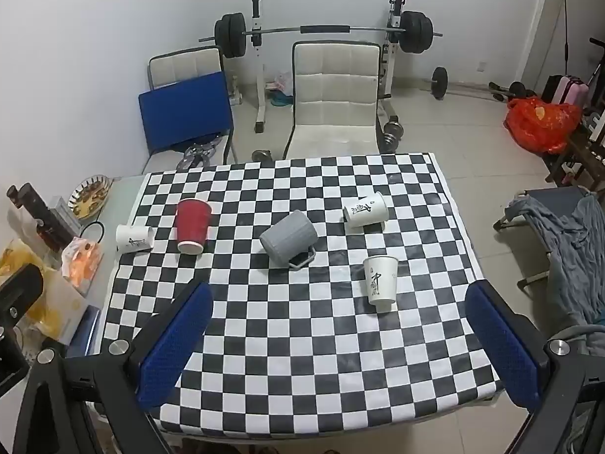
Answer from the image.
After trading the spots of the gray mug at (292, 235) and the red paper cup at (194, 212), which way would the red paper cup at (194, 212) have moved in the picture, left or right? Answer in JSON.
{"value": "right"}
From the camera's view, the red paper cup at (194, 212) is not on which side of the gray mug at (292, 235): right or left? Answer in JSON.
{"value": "right"}
